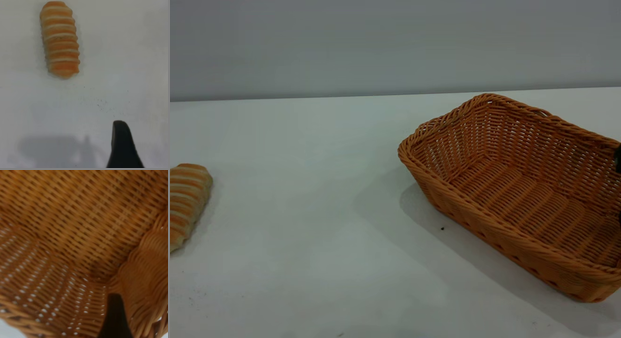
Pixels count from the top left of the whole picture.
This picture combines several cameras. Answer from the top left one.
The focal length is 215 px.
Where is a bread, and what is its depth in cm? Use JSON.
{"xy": [59, 40], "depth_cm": 34.1}
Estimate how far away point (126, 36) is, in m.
0.423
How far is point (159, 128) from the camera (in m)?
0.371
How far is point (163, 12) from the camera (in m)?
0.454
